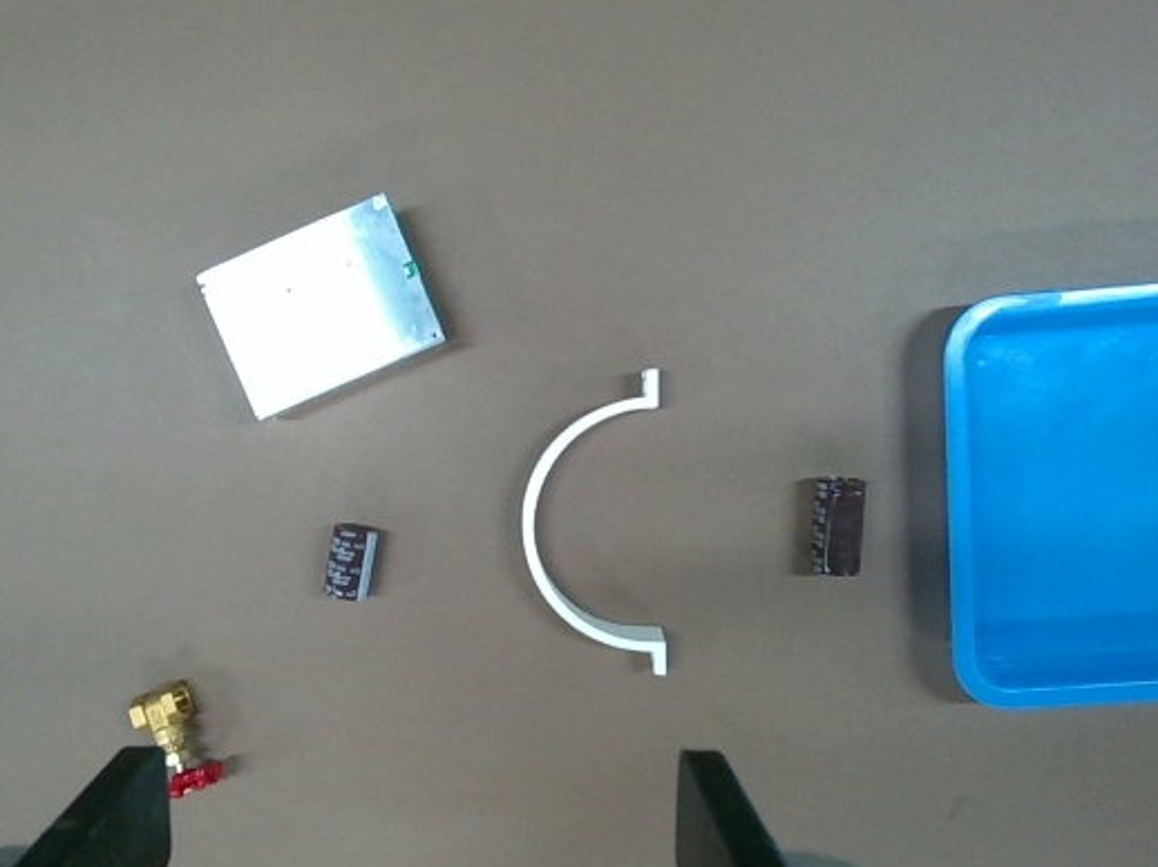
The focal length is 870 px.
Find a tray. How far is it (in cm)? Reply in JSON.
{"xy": [1062, 380], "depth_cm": 55.9}
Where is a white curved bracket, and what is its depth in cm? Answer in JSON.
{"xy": [631, 637], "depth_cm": 57.0}
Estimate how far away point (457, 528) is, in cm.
58.9
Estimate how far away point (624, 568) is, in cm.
58.7
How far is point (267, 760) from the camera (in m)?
0.610
